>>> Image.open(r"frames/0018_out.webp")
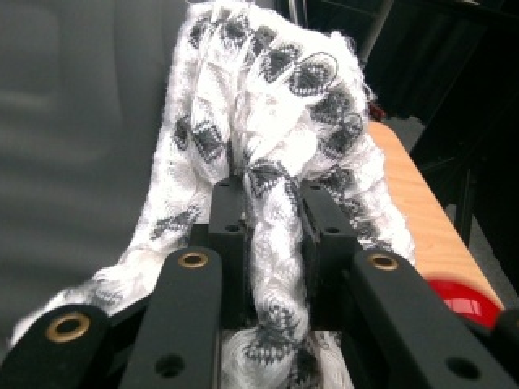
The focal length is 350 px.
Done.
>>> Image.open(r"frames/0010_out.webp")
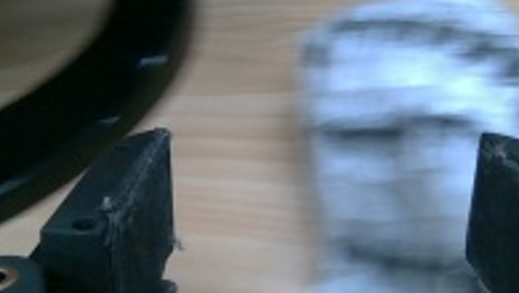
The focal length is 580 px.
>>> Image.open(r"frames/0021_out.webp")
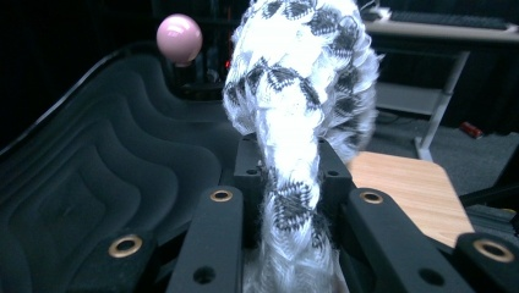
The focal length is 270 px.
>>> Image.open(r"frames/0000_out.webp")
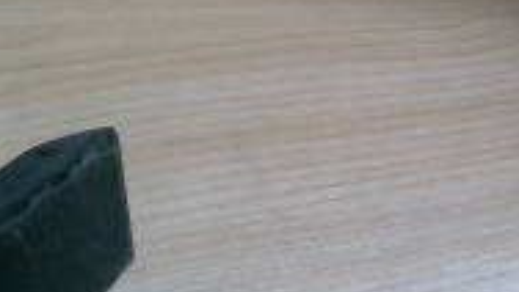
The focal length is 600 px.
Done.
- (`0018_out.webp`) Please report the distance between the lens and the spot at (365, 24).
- 1.50 metres
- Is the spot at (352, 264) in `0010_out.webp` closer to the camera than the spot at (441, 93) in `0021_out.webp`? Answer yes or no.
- Yes
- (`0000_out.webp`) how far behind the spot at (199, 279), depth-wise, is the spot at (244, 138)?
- 0.03 metres
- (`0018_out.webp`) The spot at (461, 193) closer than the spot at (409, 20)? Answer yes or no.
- Yes
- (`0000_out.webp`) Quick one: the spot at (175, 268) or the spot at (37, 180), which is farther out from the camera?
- The spot at (175, 268)
